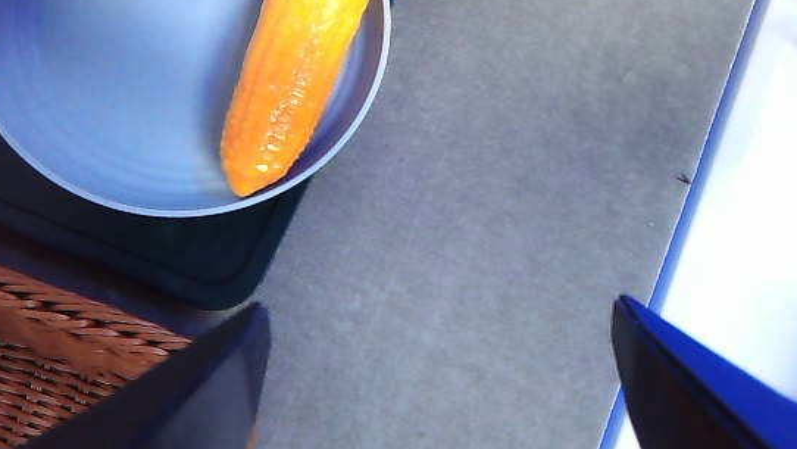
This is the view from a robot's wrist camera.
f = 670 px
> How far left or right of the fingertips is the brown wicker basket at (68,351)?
Left: 17.1 centimeters
